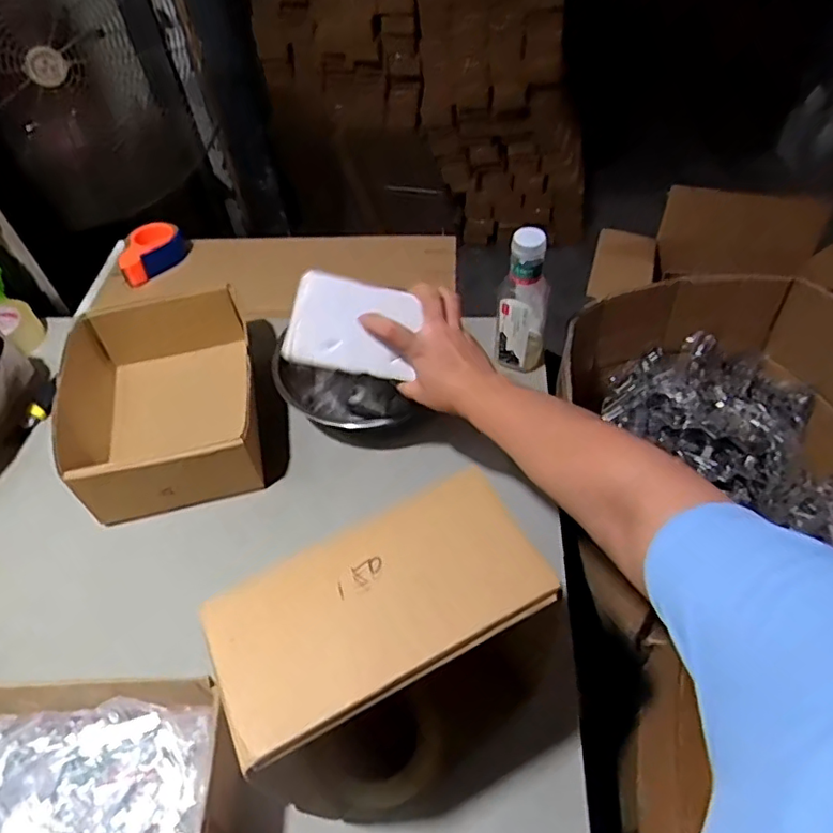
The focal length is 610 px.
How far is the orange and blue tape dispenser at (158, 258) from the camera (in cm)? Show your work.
Edge pixels: (119, 268), (182, 233)
Actual size: about 13.8 cm
Apparent size = sqrt((182 - 119)^2 + (268 - 233)^2) = 72 px
Depth = focal length * actual size / apparent size = 610 * 13.8 / 72 = 116.9 cm
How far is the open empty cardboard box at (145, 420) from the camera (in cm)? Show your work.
Edge pixels: (134, 306), (171, 511)
Actual size: about 27.5 cm
Apparent size = sqrt((171 - 134)^2 + (511 - 306)^2) = 208 px
Depth = focal length * actual size / apparent size = 610 * 27.5 / 208 = 80.6 cm
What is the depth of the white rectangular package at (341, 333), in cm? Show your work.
Edge pixels: (281, 345), (415, 376)
Actual size: about 14.0 cm
Apparent size = sqrt((415 - 281)^2 + (376 - 345)^2) = 138 px
Depth = focal length * actual size / apparent size = 610 * 14.0 / 138 = 61.9 cm
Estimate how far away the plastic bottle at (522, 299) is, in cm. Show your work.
Edge pixels: (531, 226), (516, 371)
Actual size: about 18.9 cm
Apparent size = sqrt((531 - 516)^2 + (371 - 226)^2) = 146 px
Depth = focal length * actual size / apparent size = 610 * 18.9 / 146 = 79.0 cm
